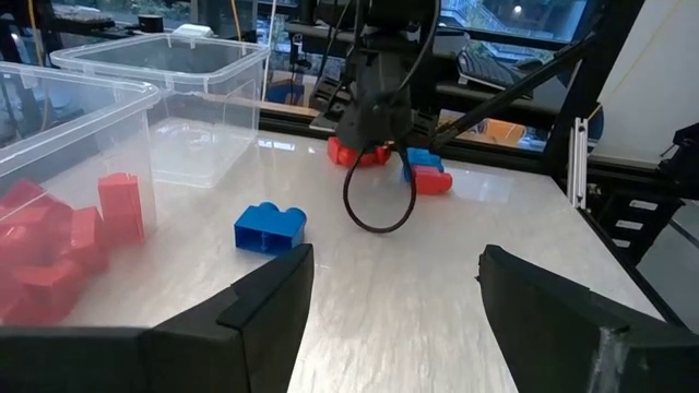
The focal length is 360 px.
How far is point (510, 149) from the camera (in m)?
0.663
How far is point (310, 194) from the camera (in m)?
0.473
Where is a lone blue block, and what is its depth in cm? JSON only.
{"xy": [269, 227], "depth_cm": 35.3}
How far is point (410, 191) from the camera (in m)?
0.512
